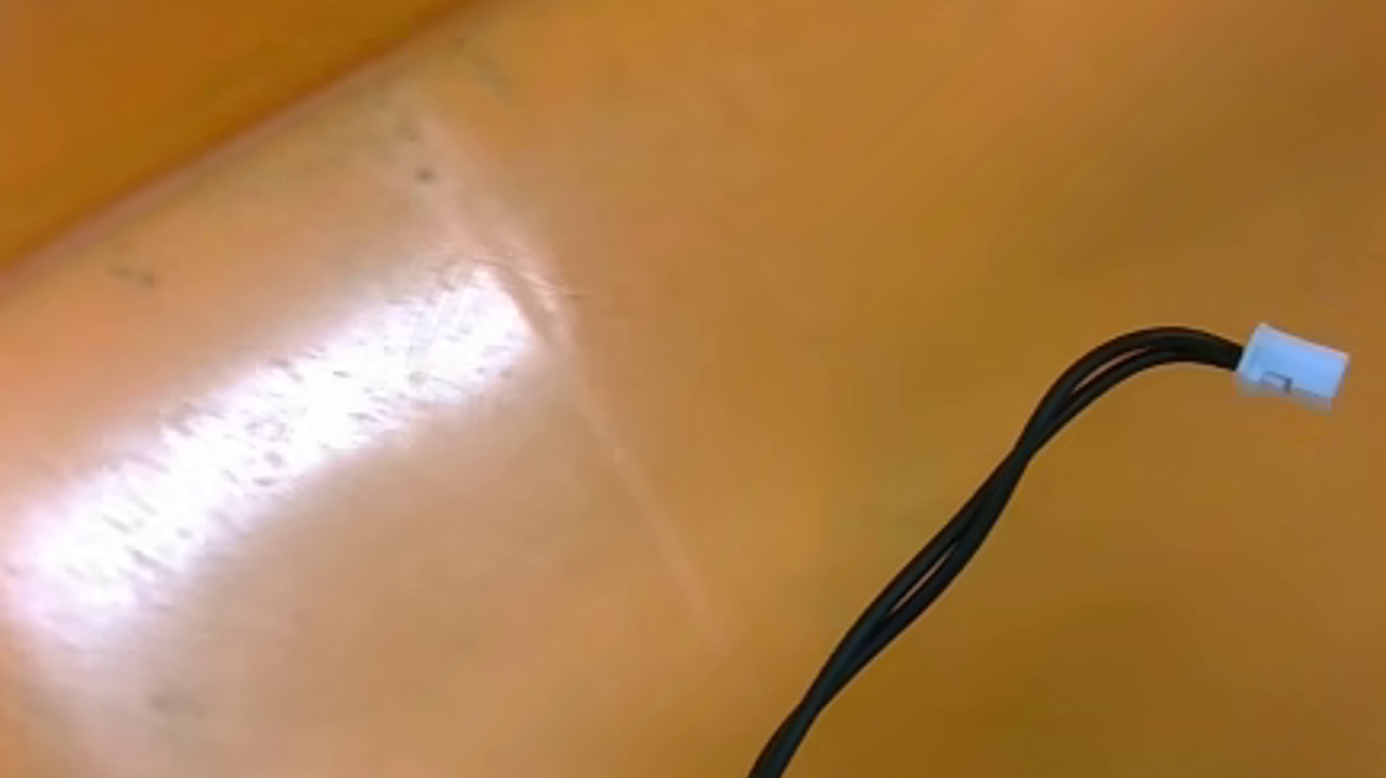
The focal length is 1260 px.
Prompt: Is it false that the white plug at column 1294, row 366 sits left of the photo's centre?
Options: no | yes
Response: yes

Prompt: Which edge of the photo, left or right, is the white plug at column 1294, row 366 nearer to?
Options: right | left
Response: right

